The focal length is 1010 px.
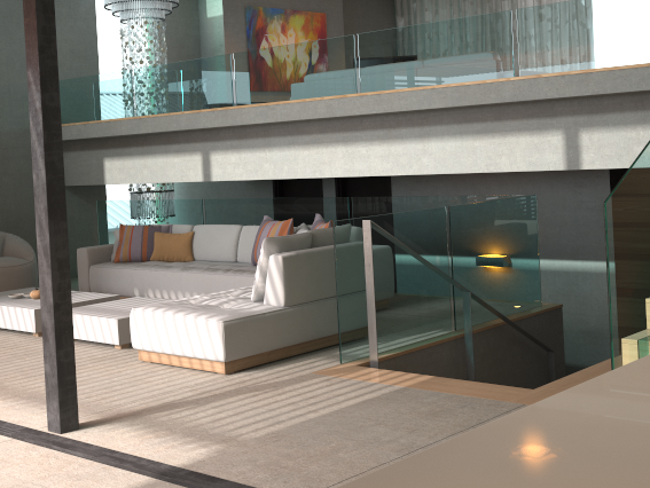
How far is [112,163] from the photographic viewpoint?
12.1 m

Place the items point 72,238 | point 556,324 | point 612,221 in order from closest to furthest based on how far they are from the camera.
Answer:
point 612,221 < point 556,324 < point 72,238

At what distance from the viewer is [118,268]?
33.7 feet

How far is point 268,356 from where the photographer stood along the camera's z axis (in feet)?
23.3

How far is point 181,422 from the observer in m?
5.67

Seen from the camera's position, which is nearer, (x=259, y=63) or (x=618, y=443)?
(x=618, y=443)

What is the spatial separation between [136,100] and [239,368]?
556 centimetres

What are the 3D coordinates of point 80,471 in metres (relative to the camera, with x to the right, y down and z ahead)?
(-1.17, 1.09, 4.93)

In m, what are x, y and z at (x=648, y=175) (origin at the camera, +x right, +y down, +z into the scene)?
(1.79, -0.38, 5.65)

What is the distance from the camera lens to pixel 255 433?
537 cm

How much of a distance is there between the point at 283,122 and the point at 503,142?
95.5 inches

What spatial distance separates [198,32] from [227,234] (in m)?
5.36

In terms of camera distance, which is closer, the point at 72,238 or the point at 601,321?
the point at 601,321

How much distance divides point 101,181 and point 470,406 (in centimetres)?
768

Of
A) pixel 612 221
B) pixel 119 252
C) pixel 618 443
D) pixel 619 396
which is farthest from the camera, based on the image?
pixel 119 252

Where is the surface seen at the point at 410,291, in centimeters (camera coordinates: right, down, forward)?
(63, 35, 757)

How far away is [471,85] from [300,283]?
2.38 m

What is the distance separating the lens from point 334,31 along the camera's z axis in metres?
16.1

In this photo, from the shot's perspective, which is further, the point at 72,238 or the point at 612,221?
the point at 72,238

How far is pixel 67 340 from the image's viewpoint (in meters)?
5.54

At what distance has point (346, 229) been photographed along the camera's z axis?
23.0 feet

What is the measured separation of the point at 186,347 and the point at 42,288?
1.63 m

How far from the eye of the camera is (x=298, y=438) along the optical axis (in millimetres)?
5243
